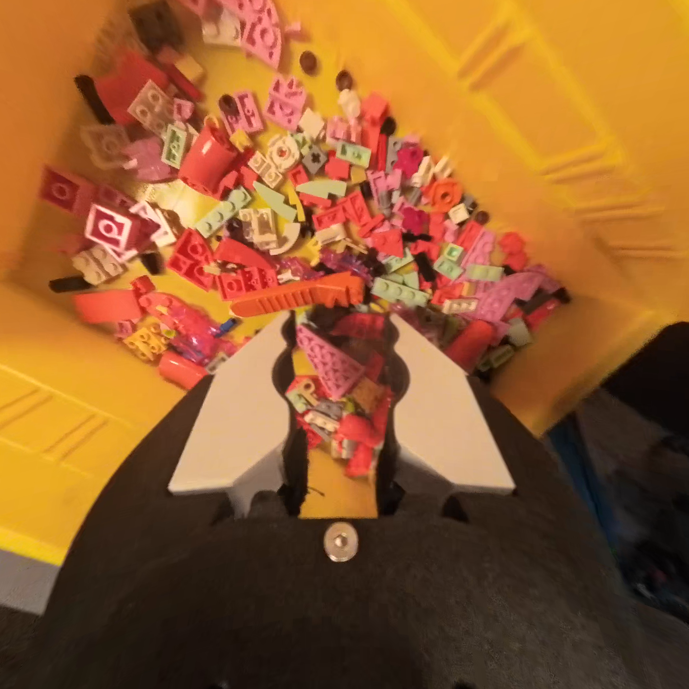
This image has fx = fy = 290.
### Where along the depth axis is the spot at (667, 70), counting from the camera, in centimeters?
6.5 cm

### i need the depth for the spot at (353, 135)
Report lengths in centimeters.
13.5 cm

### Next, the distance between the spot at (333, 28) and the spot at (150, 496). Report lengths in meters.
0.170 m

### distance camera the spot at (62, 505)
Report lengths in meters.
0.101 m

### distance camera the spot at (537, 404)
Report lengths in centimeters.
15.7 cm

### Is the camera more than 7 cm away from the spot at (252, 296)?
yes

